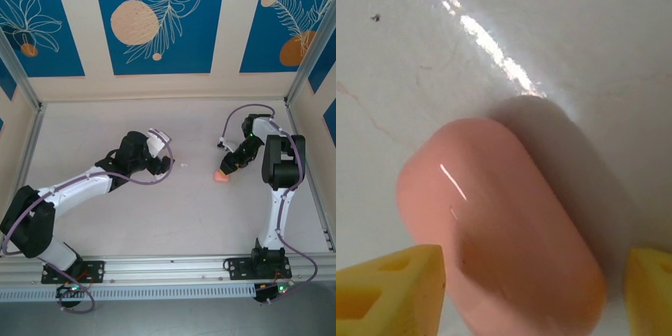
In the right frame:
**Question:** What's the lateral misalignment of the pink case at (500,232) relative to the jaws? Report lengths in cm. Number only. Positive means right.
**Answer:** -0.7

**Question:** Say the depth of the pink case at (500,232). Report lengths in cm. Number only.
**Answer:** 8.5

